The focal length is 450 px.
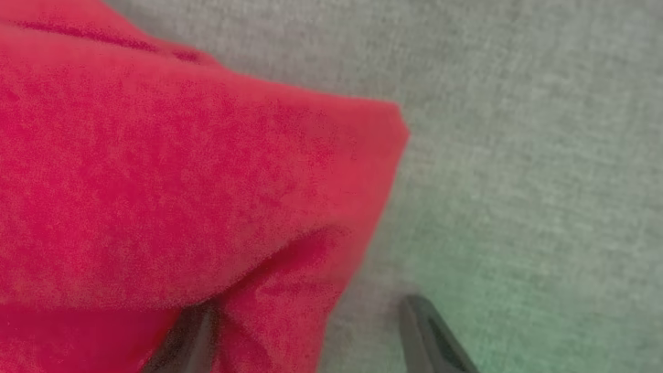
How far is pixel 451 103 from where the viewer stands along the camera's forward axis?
0.343 ft

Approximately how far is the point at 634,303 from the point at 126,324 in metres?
0.114

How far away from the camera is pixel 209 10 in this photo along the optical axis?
0.337ft

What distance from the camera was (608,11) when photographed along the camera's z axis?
0.356 ft

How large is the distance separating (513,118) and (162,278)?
0.273 ft

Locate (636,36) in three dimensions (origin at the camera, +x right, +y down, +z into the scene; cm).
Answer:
(6.8, -3.4, 10.9)

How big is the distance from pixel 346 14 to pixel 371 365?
7.9 cm

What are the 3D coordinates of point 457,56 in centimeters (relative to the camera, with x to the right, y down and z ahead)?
(2.8, -2.9, 10.5)

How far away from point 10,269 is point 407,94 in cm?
9.1

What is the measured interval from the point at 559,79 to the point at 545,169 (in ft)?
0.066

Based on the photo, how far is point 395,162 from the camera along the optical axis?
3.95 inches

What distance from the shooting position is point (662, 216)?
4.21 inches

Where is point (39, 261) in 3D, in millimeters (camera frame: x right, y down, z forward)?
(-57, 15, 83)

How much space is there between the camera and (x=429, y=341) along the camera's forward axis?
0.087 meters

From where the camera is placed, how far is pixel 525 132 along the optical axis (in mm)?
105

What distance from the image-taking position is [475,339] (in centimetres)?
10.2

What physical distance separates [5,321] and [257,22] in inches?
3.36

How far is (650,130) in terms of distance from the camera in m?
0.107
